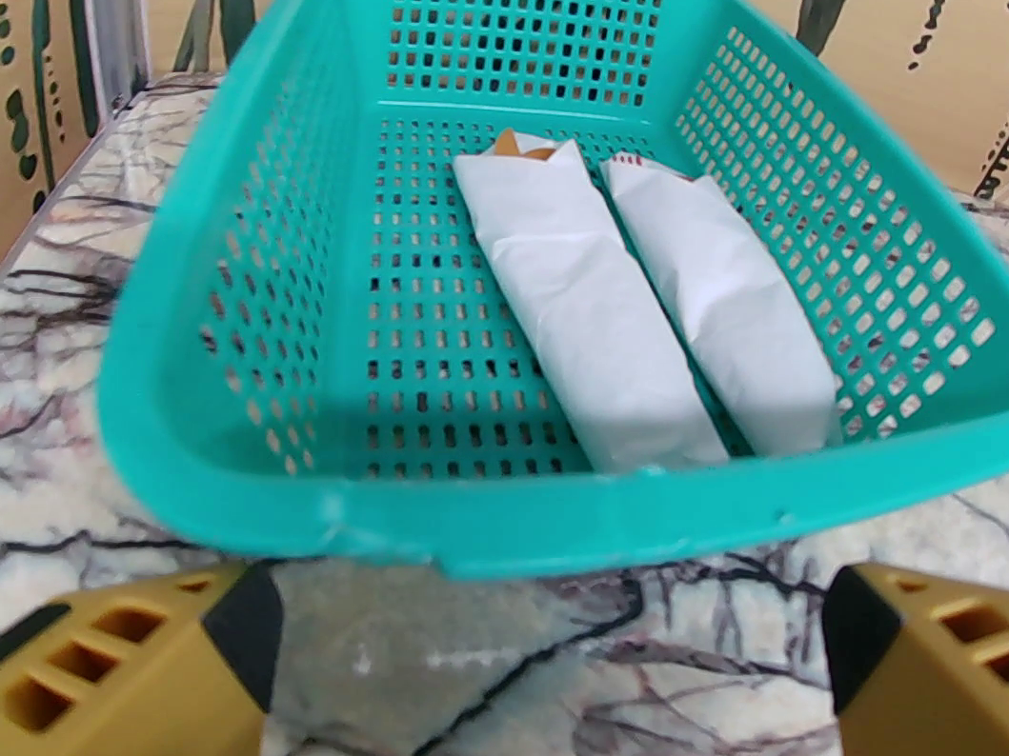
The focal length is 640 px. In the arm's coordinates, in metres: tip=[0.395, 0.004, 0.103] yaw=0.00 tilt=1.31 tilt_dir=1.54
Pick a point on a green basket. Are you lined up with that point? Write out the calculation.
Green basket: pixel (571, 521)
Spot straight below the gripper: (520, 588)
Gap right in the image ≈ 0.007 m
Gap up in the image ≈ 0.007 m
Image right, in the arm's axes = (cos(yaw), sin(yaw)) = (cos(0.00), sin(0.00)) = (1.000, 0.000)
Image up, in the arm's axes = (-sin(yaw), cos(yaw)) = (0.000, 1.000)
Move = gap right × image right + gap up × image up = 0.007 × (1.000, 0.000) + 0.007 × (0.000, 1.000) = (0.007, 0.007) m
New position = tip + move = (0.395, 0.004) + (0.007, 0.007) = (0.402, 0.011) m
Distance to move = √(0.007² + 0.007²) = 0.010 m
Lined up (within 0.02 m)? 0.010 < 0.02, so yes
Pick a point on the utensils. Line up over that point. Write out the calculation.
Utensils: pixel (506, 143)
Spot straight below the gripper: (520, 588)
Gap right in the image ≈ 0.000 m
Gap up in the image ≈ 0.250 m
Image right, in the arm's axes = (cos(yaw), sin(yaw)) = (cos(0.00), sin(0.00)) = (1.000, 0.000)
Image up, in the arm's axes = (-sin(yaw), cos(yaw)) = (0.000, 1.000)
Move = gap right × image right + gap up × image up = 0.000 × (1.000, 0.000) + 0.250 × (0.000, 1.000) = (0.000, 0.250) m
New position = tip + move = (0.395, 0.004) + (0.000, 0.250) = (0.395, 0.254) m
Distance to move = √(0.000² + 0.250²) = 0.250 m
Lined up before moving (within 0.02 m)? 0.250 ≥ 0.02, so no
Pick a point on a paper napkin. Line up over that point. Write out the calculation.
Paper napkin: pixel (592, 311)
Spot straight below the gripper: (520, 588)
Gap right in the image ≈ 0.035 m
Gap up in the image ≈ 0.131 m
Image right, in the arm's axes = (cos(yaw), sin(yaw)) = (cos(0.00), sin(0.00)) = (1.000, 0.000)
Image up, in the arm's axes = (-sin(yaw), cos(yaw)) = (0.000, 1.000)
Move = gap right × image right + gap up × image up = 0.035 × (1.000, 0.000) + 0.131 × (0.000, 1.000) = (0.035, 0.131) m
New position = tip + move = (0.395, 0.004) + (0.035, 0.131) = (0.430, 0.135) m
Distance to move = √(0.035² + 0.131²) = 0.136 m
Lined up before moving (within 0.02 m)? 0.136 ≥ 0.02, so no
